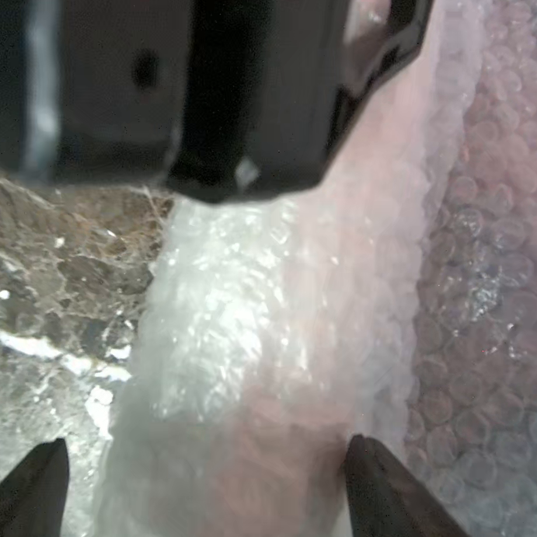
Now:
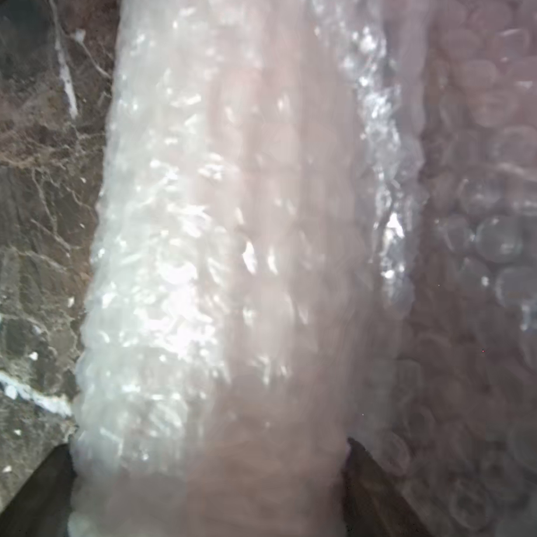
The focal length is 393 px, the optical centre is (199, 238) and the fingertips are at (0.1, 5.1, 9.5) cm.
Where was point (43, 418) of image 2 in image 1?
[14, 360]
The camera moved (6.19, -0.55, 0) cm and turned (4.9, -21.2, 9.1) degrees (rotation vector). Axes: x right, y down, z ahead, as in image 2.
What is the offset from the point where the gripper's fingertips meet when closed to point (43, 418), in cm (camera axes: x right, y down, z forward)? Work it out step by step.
Same point in image 1: (14, 360)
Lens distortion: small
Without the rotation = (14, 360) rotated by (-4.9, 21.2, -9.1) degrees = (190, 401)
Shift in x = 190 − 43 = 147 px
Pixels from centre = 190 − 199 = -9 px
Depth = (focal length × move right − pixels from centre × move ahead) / shift = (393 × 6.19 − (-9) × 0) / 147 = (2432.67 − 0) / 147 = 2432.67 / 147 = 16.5 cm
Right of the camera ≈ -6.6 cm
Down from the camera ≈ 7.0 cm
From the fingertips = (right, down, depth) − fingertips = (-6.6, 7.0, 16.5) − (0.1, 5.1, 9.5) = (-6.7, 1.9, 7.0) cm
Is that point where the fingertips would close? no
